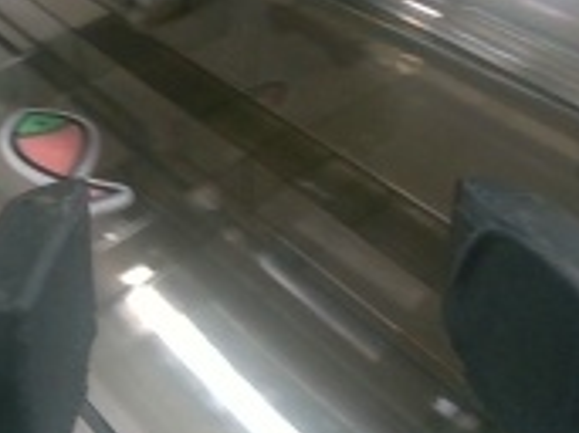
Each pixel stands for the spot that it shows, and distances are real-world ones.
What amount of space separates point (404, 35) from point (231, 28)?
40 mm

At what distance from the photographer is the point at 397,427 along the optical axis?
0.170m

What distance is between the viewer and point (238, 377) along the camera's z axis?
0.176m

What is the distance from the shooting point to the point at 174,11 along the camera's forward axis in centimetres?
15.1

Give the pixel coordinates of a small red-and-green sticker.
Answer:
(52, 147)

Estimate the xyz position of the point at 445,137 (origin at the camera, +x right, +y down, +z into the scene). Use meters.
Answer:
(0.024, -0.012, 0.119)

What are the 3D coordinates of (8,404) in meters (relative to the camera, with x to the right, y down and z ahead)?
(-0.029, 0.019, 0.072)

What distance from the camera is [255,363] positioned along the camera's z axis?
17.9 cm

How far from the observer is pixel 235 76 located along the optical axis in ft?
0.501

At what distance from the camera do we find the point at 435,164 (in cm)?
12.9

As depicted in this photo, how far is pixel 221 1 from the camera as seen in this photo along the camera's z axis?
5.70 inches

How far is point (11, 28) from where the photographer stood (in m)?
0.228
